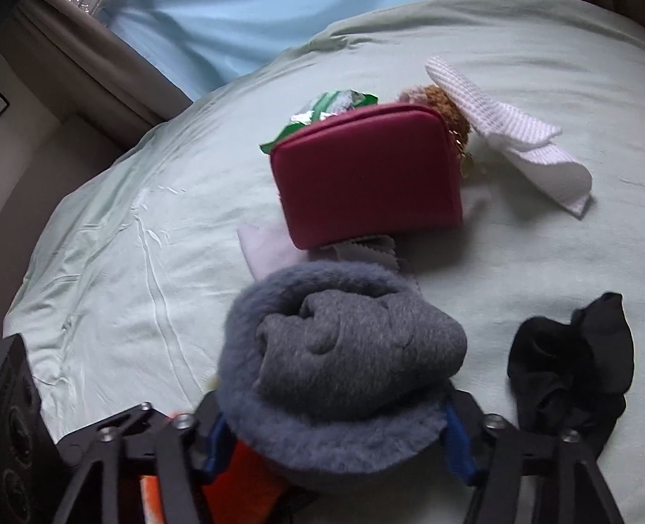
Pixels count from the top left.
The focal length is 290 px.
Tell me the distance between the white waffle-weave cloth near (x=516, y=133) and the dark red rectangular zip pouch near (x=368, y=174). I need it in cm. 9.4 cm.
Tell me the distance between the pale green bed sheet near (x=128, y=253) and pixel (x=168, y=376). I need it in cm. 27.5 cm.
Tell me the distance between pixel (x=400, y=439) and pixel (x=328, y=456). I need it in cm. 2.3 cm.
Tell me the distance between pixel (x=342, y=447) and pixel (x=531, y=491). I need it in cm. 8.9 cm.
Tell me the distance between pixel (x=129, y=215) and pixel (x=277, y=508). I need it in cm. 57.7 cm.
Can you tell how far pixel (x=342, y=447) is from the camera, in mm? 68 mm.
